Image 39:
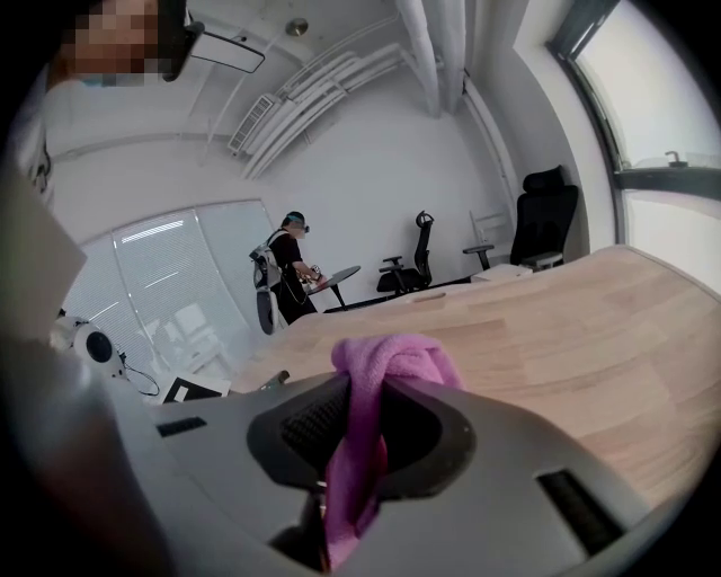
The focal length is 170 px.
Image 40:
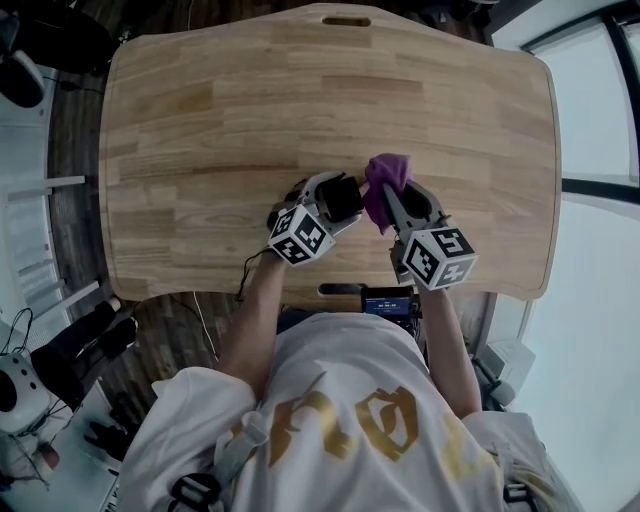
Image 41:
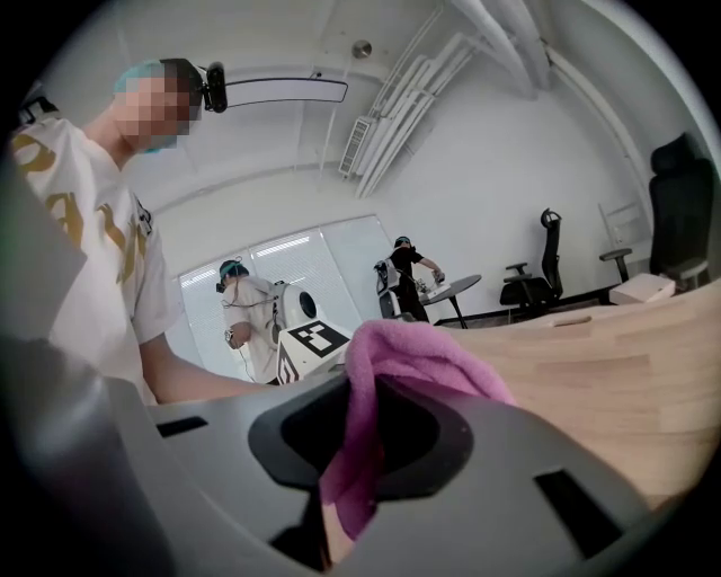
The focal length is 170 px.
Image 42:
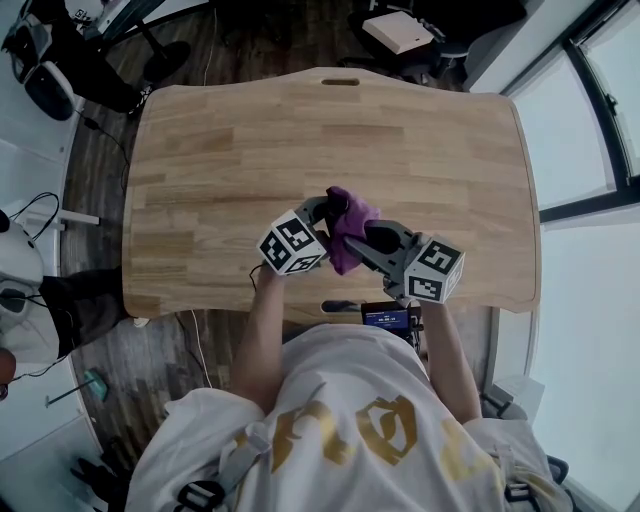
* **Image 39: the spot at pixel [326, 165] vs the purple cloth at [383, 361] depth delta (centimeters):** 192
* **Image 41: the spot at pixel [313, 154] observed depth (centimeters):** 233
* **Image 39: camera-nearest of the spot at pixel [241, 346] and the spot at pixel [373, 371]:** spot at pixel [373, 371]
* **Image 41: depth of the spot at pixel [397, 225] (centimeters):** 290
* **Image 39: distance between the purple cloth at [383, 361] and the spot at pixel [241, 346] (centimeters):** 244
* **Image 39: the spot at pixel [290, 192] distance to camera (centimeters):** 237
